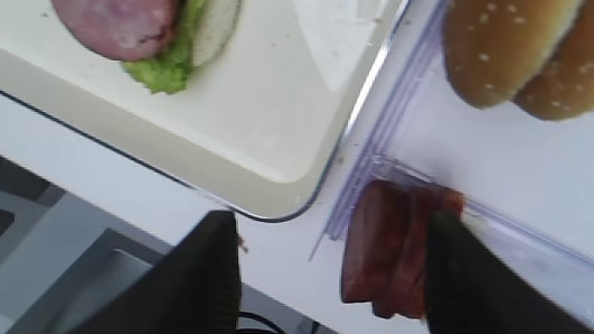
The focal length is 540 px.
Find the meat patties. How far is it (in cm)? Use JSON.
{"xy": [392, 246], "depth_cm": 23.5}
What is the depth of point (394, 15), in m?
0.256
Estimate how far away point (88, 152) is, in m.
0.323
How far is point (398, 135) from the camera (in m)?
0.277
